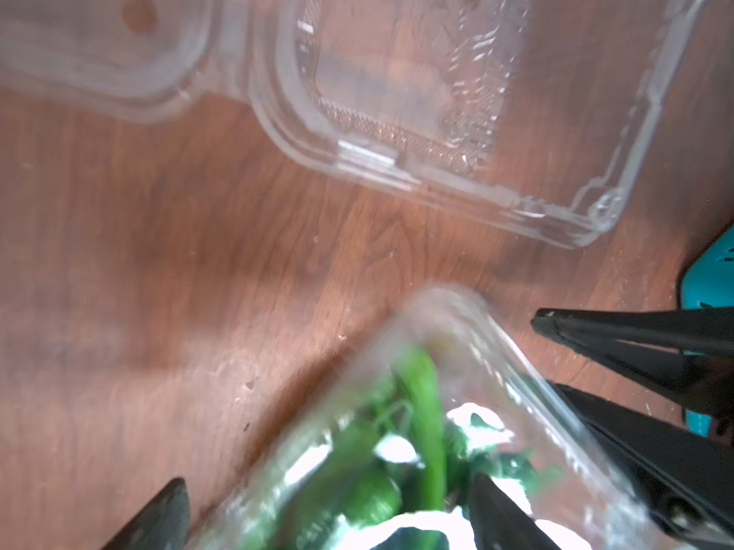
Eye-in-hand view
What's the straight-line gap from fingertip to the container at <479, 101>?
Looks like 0.150 m.

